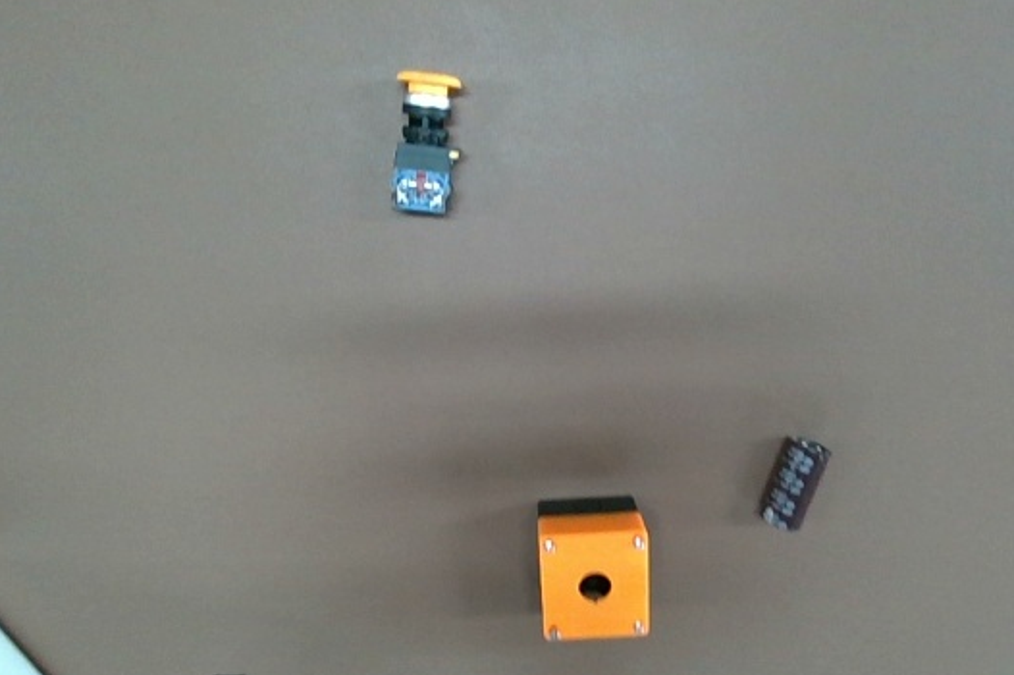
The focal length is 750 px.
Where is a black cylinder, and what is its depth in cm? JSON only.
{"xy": [795, 485], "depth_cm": 52.1}
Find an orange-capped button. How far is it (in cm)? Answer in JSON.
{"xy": [426, 145], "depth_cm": 45.1}
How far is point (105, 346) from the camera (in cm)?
51.3
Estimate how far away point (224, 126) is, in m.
0.470
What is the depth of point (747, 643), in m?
0.591
